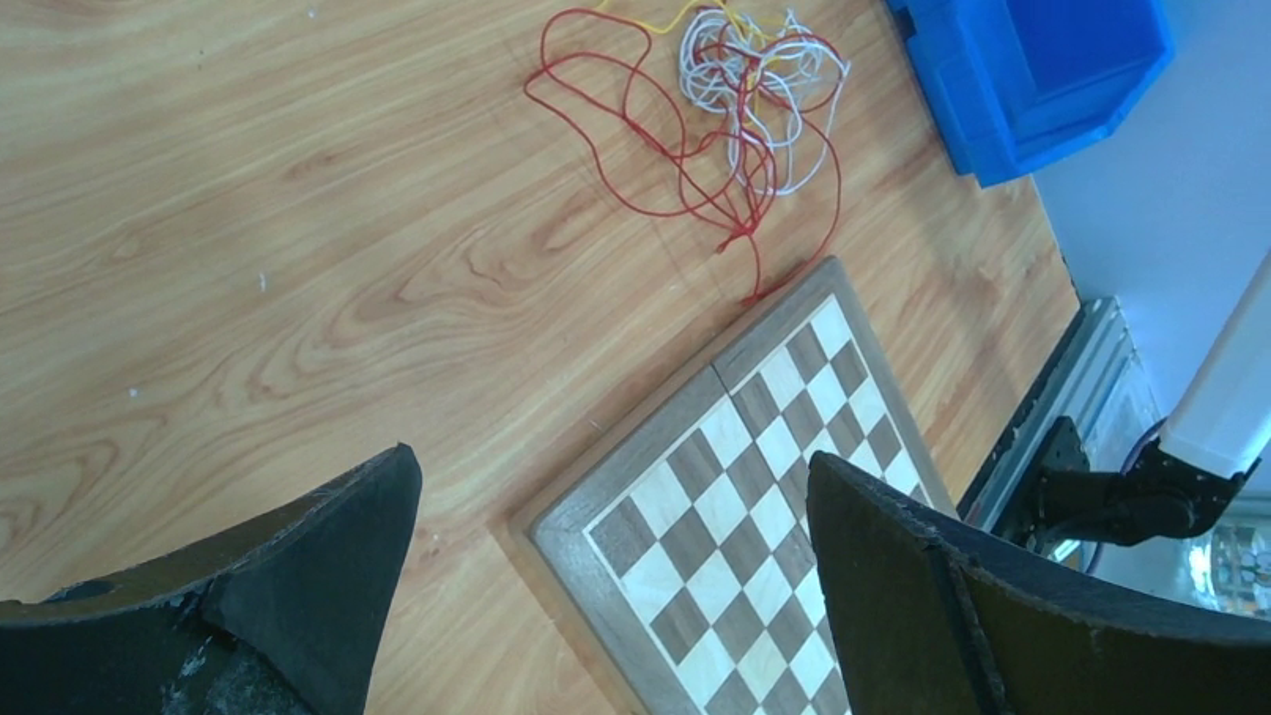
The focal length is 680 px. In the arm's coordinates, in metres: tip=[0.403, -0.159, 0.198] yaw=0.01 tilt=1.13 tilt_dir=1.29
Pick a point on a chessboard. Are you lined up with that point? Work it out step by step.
Chessboard: at (665, 536)
Going straight down, the gripper lands at: (391, 475)
Offset right in the picture ≈ 0.140 m
Offset up in the picture ≈ -0.029 m
Picture right, in the arm's axes = (cos(yaw), sin(yaw)) = (cos(0.01), sin(0.01)) = (1.000, 0.010)
Picture up, in the arm's axes = (-sin(yaw), cos(yaw)) = (-0.010, 1.000)
Move = offset right · picture right + offset up · picture up = 0.140 · (1.000, 0.010) + (-0.029) · (-0.010, 1.000) = (0.140, -0.028) m
Target = tip + move = (0.403, -0.159) + (0.140, -0.028) = (0.543, -0.187) m
Distance to move = √(0.140² + (-0.028)²) = 0.143 m
Lined up (within 0.02 m)? 0.143 ≥ 0.02, so no
